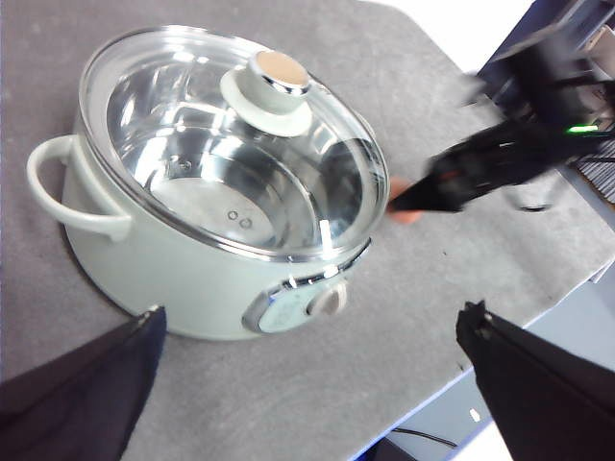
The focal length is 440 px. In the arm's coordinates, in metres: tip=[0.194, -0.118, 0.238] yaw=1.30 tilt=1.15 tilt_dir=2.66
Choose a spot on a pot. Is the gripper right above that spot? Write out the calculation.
Pot: pixel (225, 194)
Spot straight below the gripper: below the image
Offset right in the image ≈ -0.005 m
Offset up in the image ≈ 0.269 m
Image right, in the arm's axes = (cos(yaw), sin(yaw)) = (cos(1.30), sin(1.30)) = (0.267, 0.964)
Image up, in the arm's axes = (-sin(yaw), cos(yaw)) = (-0.964, 0.267)
Move = offset right × image right + offset up × image up = -0.005 × (0.267, 0.964) + 0.269 × (-0.964, 0.267) = (-0.261, 0.067) m
Target = tip + move = (0.194, -0.118) + (-0.261, 0.067) = (-0.067, -0.051) m
Length of the move = √((-0.261)² + 0.067²) = 0.269 m
Lined up (within 0.02 m)? 0.269 ≥ 0.02, so no
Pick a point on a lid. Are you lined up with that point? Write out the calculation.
Lid: pixel (212, 127)
Spot straight below the gripper: below the image
Offset right in the image ≈ -0.037 m
Offset up in the image ≈ 0.282 m
Image right, in the arm's axes = (cos(yaw), sin(yaw)) = (cos(1.30), sin(1.30)) = (0.267, 0.964)
Image up, in the arm's axes = (-sin(yaw), cos(yaw)) = (-0.964, 0.267)
Move = offset right × image right + offset up × image up = -0.037 × (0.267, 0.964) + 0.282 × (-0.964, 0.267) = (-0.282, 0.040) m
Target = tip + move = (0.194, -0.118) + (-0.282, 0.040) = (-0.088, -0.078) m
Length of the move = √((-0.282)² + 0.040²) = 0.285 m
Lined up (within 0.02 m)? 0.285 ≥ 0.02, so no
